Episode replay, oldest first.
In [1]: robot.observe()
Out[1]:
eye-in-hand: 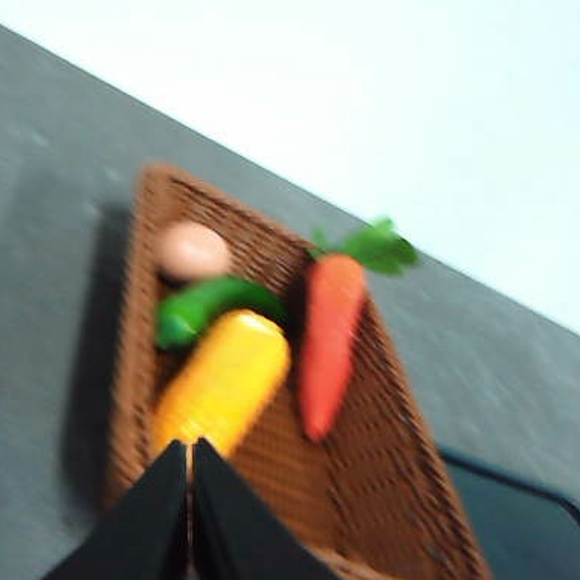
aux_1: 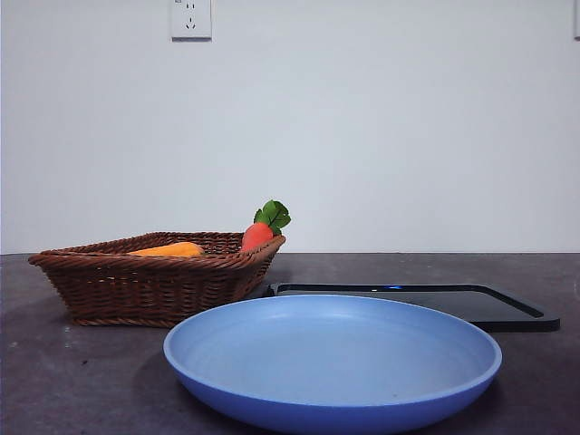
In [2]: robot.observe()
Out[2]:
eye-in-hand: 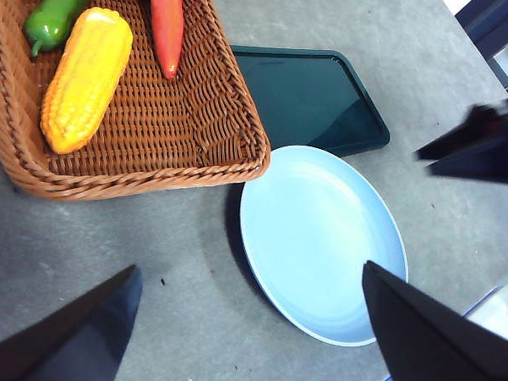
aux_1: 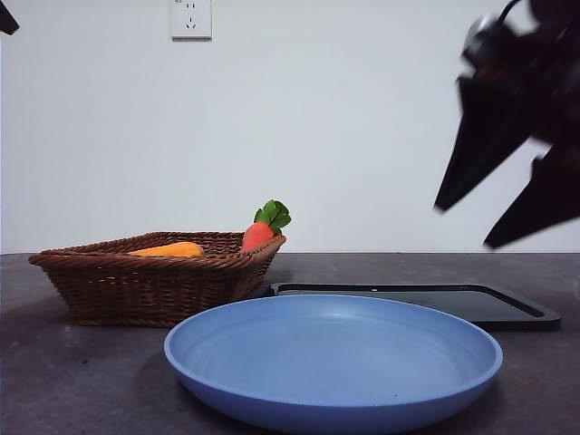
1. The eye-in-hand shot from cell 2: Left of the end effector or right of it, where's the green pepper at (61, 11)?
left
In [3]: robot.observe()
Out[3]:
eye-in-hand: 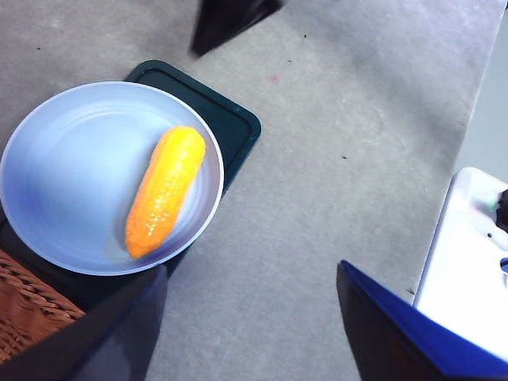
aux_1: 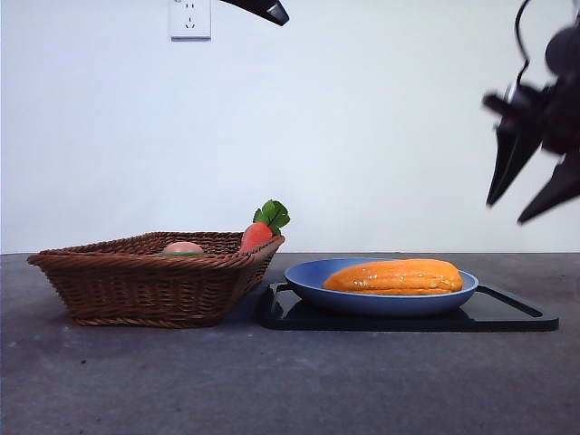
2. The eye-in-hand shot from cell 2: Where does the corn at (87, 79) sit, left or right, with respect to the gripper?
left
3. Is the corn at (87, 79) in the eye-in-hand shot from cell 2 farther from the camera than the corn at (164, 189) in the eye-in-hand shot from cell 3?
no
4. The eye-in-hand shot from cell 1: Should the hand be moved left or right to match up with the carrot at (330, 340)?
right
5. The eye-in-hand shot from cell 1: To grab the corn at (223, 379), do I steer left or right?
right
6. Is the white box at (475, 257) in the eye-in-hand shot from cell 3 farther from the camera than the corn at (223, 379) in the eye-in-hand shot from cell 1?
yes
